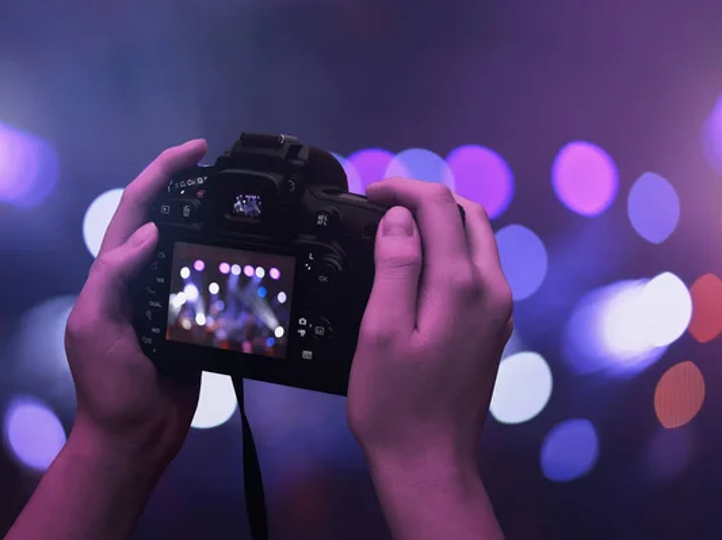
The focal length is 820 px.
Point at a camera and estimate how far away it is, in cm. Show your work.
Location: (259, 267)
Endpoints: (210, 370), (316, 148)
Size in pixels = sqrt((316 - 210)^2 + (370 - 148)^2) = 246 px
Physical size: about 10.6 cm
Distance = focal length * physical size / size in pixels = 820 * 10.6 / 246 = 35.3 cm
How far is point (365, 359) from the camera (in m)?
0.311
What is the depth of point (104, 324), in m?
0.359
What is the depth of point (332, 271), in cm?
34.1
